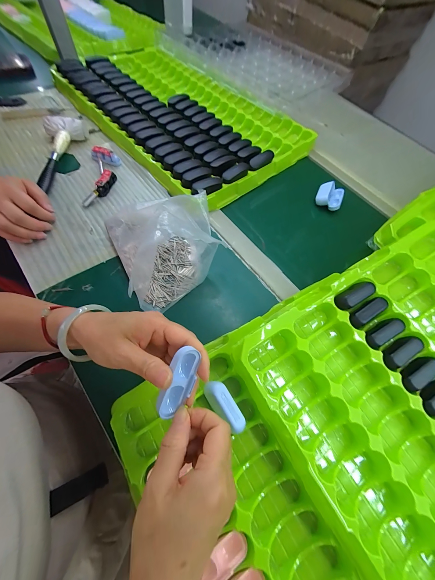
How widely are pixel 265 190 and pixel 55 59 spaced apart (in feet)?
2.089

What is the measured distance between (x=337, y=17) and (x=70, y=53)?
1.010m

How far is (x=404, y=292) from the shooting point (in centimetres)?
34.1

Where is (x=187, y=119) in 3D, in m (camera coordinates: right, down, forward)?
(-0.071, -0.399, 0.523)

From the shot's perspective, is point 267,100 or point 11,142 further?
point 267,100

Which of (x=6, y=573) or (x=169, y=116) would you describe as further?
(x=169, y=116)

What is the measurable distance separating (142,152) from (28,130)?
10.29 inches

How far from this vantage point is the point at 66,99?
0.540m

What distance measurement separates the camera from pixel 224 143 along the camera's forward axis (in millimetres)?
498

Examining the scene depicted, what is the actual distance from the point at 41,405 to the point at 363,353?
45.6cm

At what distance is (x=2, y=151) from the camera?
17.95 inches

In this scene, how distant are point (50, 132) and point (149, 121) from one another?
8.00 inches

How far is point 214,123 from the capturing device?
0.524m

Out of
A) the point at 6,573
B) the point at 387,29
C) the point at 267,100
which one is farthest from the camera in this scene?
the point at 387,29

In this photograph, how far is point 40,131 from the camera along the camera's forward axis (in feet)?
1.580

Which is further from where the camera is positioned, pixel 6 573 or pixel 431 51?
pixel 431 51

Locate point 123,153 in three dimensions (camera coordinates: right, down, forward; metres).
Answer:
(-0.201, -0.291, 0.479)

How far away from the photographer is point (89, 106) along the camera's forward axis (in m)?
0.510

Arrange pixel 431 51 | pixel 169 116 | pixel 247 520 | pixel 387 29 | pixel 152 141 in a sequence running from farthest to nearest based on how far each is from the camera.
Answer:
pixel 431 51 → pixel 387 29 → pixel 169 116 → pixel 152 141 → pixel 247 520

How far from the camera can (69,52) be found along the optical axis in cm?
56.9

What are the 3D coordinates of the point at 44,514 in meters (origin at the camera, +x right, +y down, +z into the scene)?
(-0.178, 0.230, 0.230)

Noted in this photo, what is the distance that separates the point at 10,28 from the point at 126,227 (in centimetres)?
84.2

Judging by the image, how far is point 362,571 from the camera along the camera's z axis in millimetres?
210
